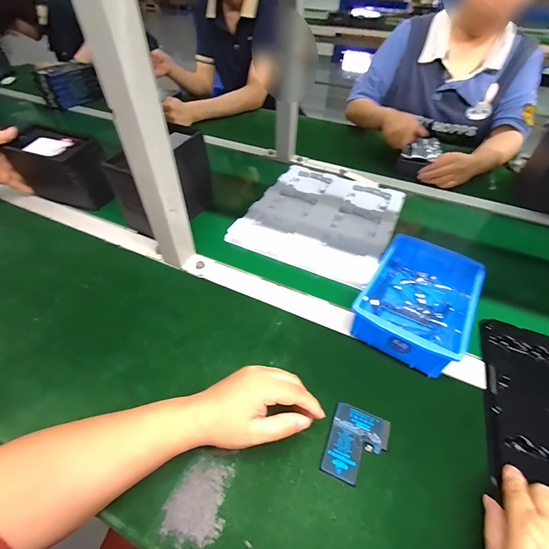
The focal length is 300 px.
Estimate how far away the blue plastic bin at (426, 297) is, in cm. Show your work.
Edge pixels: (451, 250), (393, 358)
Real size ≈ 17.7 cm
Apparent size = √((451 − 393)² + (358 − 250)²) = 123 px
Depth = focal length × real size / apparent size = 300 × 17.7 / 123 = 43.2 cm
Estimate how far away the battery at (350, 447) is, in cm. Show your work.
Edge pixels: (370, 413), (341, 480)
Real size ≈ 7.9 cm
Apparent size = √((370 − 341)² + (480 − 413)²) = 73 px
Depth = focal length × real size / apparent size = 300 × 7.9 / 73 = 32.5 cm
